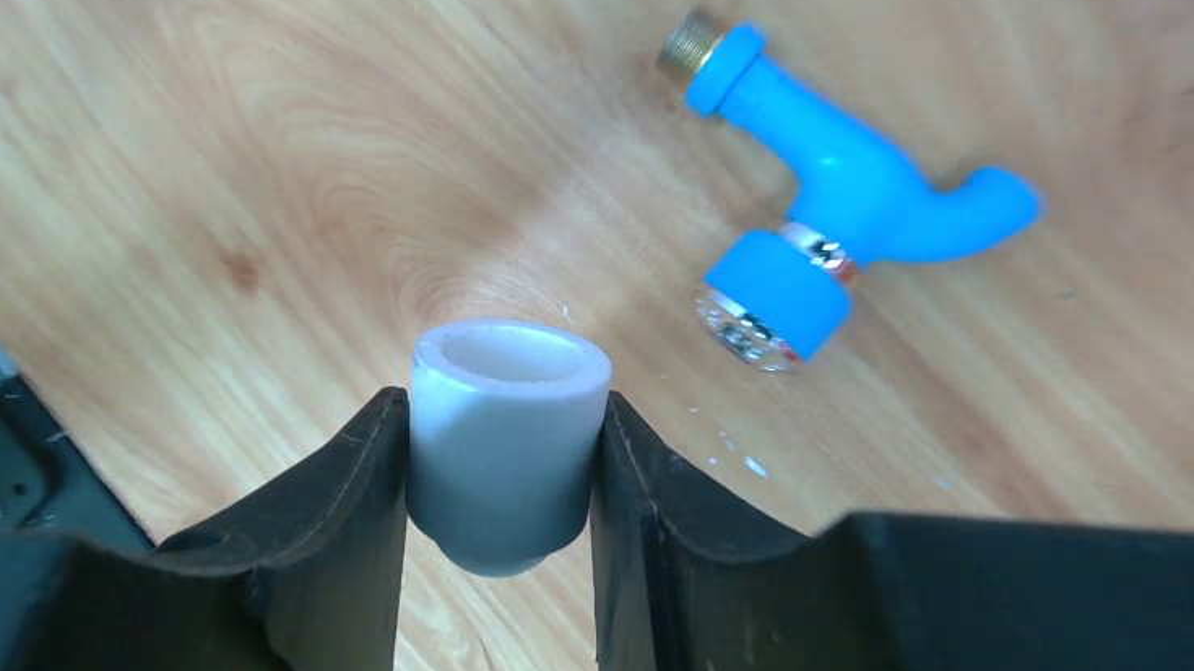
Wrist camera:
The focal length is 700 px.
Judging from the image, the white cylinder at [483, 471] is about 1.8 inches long.
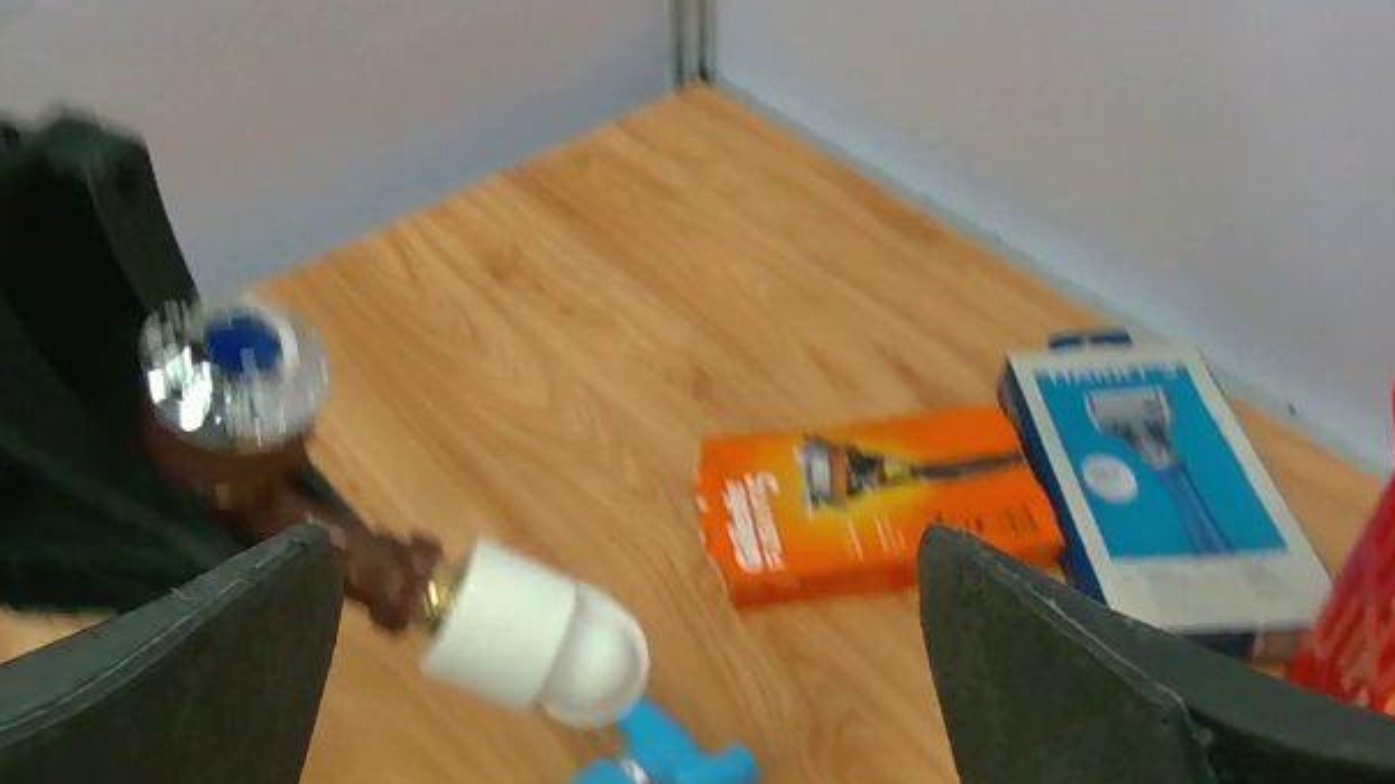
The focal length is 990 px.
Judging from the image, the white elbow fitting at [538, 644] is about 2.3 inches long.
